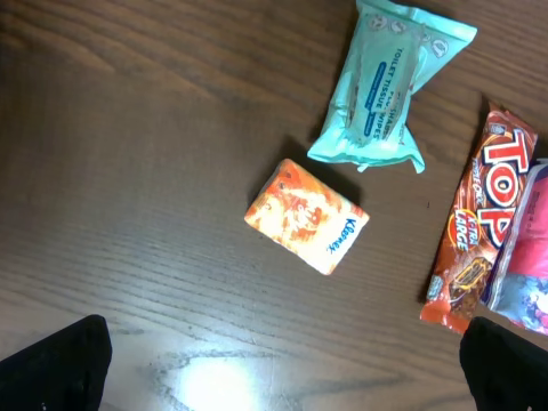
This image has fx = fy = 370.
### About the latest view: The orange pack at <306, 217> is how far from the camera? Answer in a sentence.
Looking through the camera, the orange pack at <306, 217> is about 10.1 in away.

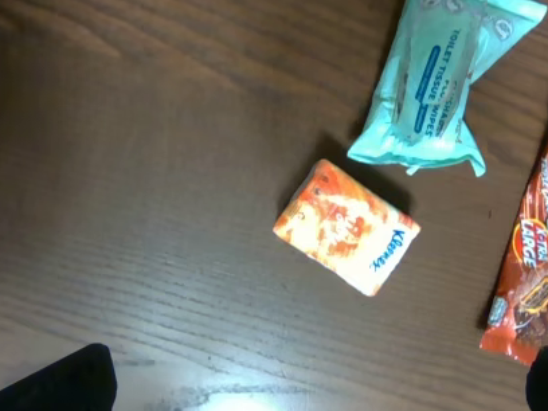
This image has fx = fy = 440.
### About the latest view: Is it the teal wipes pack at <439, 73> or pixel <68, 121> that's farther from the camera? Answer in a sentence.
Looking at the teal wipes pack at <439, 73> and pixel <68, 121>, the one further back is pixel <68, 121>.

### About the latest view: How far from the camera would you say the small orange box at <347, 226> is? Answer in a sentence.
The small orange box at <347, 226> appears at a camera distance of 10.0 in.

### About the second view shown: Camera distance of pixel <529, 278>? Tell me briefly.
In camera coordinates, pixel <529, 278> has a depth of 10.6 in.

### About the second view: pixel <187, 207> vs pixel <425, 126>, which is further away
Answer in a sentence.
Looking at pixel <187, 207> and pixel <425, 126>, the one further back is pixel <187, 207>.

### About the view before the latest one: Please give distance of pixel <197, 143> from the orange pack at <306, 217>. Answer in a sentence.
Pixel <197, 143> and the orange pack at <306, 217> sit about 3.8 in from each other.

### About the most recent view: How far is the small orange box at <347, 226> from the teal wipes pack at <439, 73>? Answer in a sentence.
The direct distance between the small orange box at <347, 226> and the teal wipes pack at <439, 73> works out to 4.0 in.

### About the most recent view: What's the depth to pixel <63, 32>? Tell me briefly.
Pixel <63, 32> is at a depth of 10.8 in.

